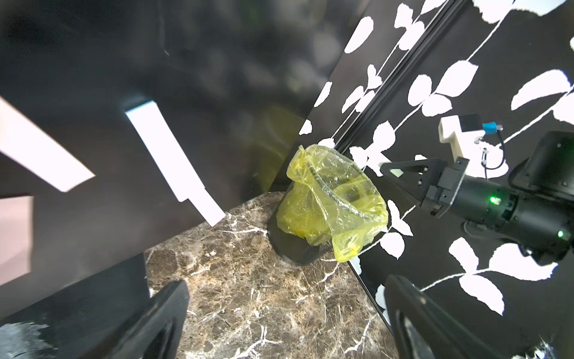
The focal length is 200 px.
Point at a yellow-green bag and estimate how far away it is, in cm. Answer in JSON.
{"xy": [333, 207], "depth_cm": 43.0}
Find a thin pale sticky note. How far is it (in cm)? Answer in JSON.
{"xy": [52, 167], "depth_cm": 12.9}
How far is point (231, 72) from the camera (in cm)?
17.5
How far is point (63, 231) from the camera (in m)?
0.16
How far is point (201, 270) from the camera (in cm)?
45.3
